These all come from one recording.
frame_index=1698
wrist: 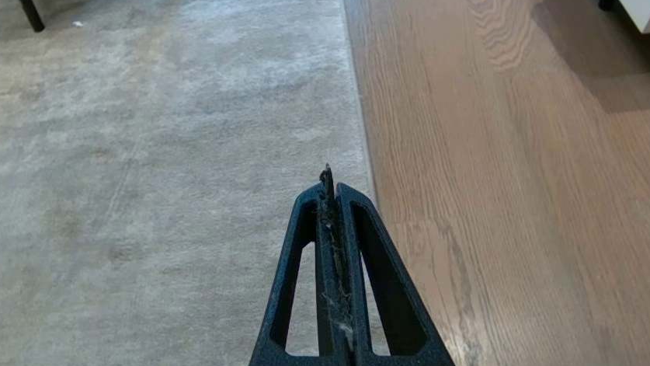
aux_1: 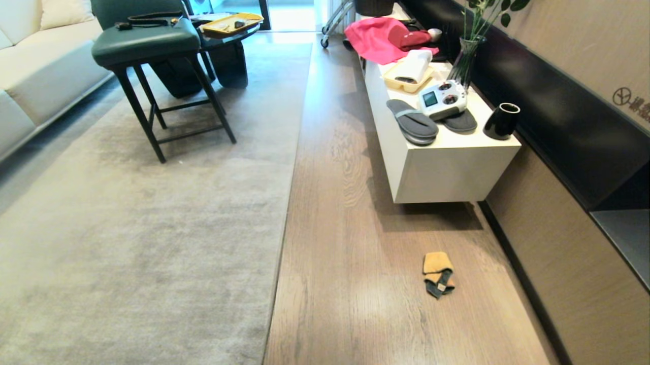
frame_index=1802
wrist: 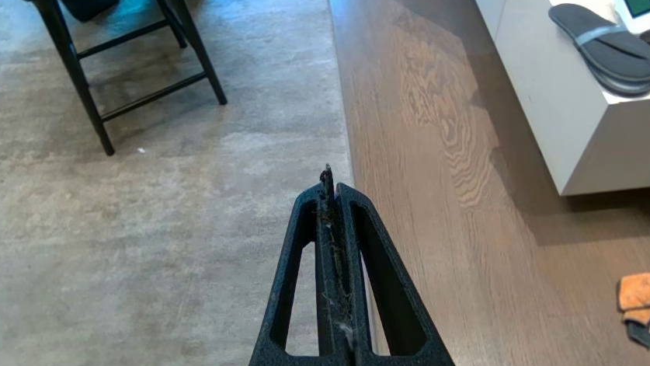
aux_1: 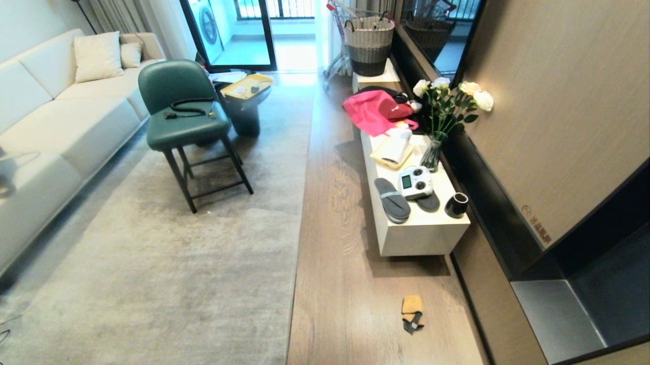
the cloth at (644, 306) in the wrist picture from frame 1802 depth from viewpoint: 113.0 centimeters
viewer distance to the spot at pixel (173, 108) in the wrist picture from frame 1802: 167.7 centimeters
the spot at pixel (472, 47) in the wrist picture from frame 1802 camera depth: 176.2 centimeters
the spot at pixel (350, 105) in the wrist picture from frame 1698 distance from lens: 99.8 centimeters
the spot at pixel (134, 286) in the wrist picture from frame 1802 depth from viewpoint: 127.2 centimeters
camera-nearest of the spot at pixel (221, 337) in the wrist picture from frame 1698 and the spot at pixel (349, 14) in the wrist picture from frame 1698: the spot at pixel (221, 337) in the wrist picture from frame 1698
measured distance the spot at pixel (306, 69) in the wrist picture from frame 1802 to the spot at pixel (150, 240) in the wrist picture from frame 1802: 78.8 centimeters
